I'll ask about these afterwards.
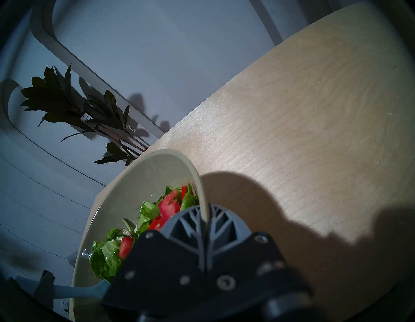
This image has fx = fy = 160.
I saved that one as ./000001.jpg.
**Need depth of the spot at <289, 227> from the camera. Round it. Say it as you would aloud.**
Fourteen centimetres.

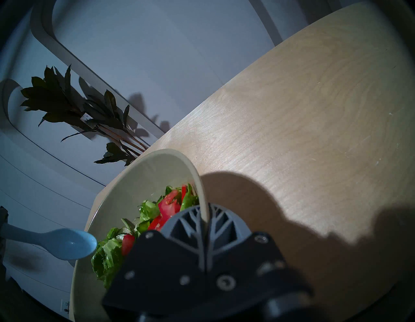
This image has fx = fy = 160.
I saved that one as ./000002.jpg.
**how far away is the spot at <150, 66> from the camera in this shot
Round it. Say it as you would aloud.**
One hundred twenty-six centimetres.

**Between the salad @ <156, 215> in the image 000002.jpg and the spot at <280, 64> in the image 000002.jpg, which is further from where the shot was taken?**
The spot at <280, 64> in the image 000002.jpg.

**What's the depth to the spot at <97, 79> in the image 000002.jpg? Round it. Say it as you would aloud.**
One hundred twenty-one centimetres.

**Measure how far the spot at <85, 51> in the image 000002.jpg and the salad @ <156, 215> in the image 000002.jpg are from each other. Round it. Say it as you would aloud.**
One hundred sixty-five centimetres.

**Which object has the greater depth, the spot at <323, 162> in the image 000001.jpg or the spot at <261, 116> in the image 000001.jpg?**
The spot at <261, 116> in the image 000001.jpg.

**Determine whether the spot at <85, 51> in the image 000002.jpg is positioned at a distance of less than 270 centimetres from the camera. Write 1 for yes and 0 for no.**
1

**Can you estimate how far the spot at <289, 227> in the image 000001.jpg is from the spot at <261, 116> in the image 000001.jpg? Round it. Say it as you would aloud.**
Seventeen centimetres.

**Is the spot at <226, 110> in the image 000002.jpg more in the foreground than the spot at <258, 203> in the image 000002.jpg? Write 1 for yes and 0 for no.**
0

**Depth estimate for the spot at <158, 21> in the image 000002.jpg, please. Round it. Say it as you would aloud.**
One hundred three centimetres.

